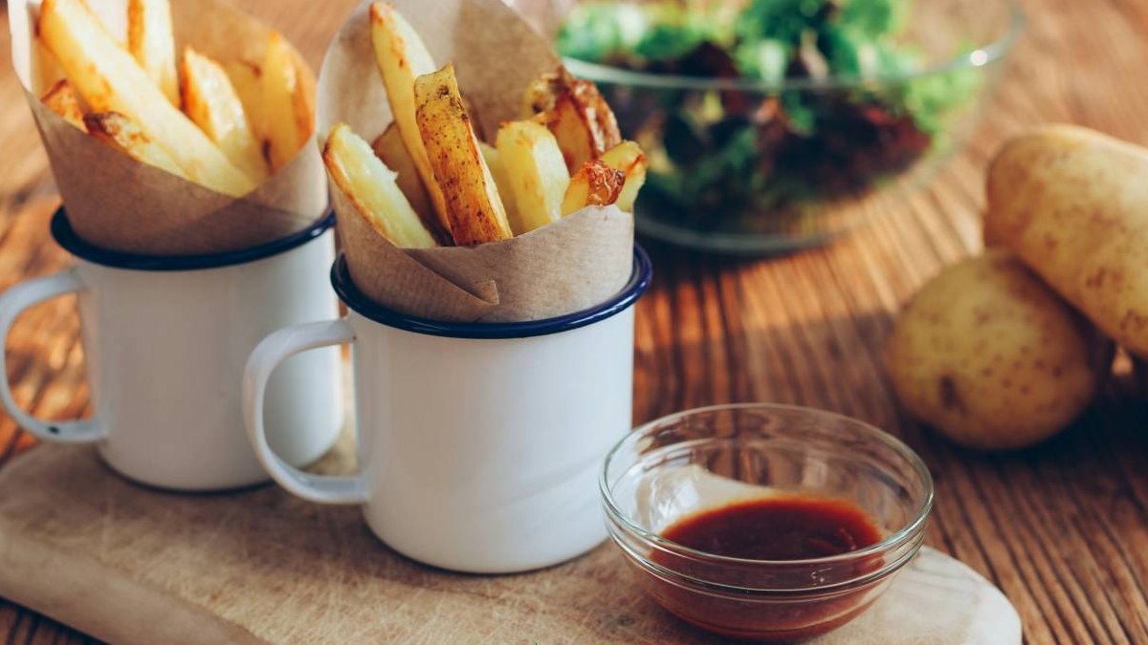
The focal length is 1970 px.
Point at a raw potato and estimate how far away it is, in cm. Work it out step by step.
Pixel: (992, 355)
Edges: (897, 321), (1095, 393)
Apparent size = √((1095 − 897)² + (393 − 321)²) = 211 px
Actual size ≈ 7.1 cm
Distance = focal length × actual size ÷ apparent size = 1970 × 7.1 ÷ 211 = 66.3 cm
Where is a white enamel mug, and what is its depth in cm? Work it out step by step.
Pixel: (471, 428)
Edges: (247, 421), (626, 432)
Apparent size = √((626 − 247)² + (432 − 421)²) = 379 px
Actual size ≈ 10.7 cm
Distance = focal length × actual size ÷ apparent size = 1970 × 10.7 ÷ 379 = 55.6 cm
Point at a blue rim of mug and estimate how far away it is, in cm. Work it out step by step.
Pixel: (494, 327)
Edges: (351, 309), (648, 289)
Apparent size = √((648 − 351)² + (309 − 289)²) = 298 px
Actual size ≈ 8.1 cm
Distance = focal length × actual size ÷ apparent size = 1970 × 8.1 ÷ 298 = 53.5 cm
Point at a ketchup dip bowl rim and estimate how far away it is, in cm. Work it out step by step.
Pixel: (681, 552)
Edges: (603, 504), (926, 523)
Apparent size = √((926 − 603)² + (523 − 504)²) = 324 px
Actual size ≈ 8.8 cm
Distance = focal length × actual size ÷ apparent size = 1970 × 8.8 ÷ 324 = 53.5 cm
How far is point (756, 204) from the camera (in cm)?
81.9
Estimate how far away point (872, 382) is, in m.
0.727
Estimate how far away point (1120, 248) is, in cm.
63.9
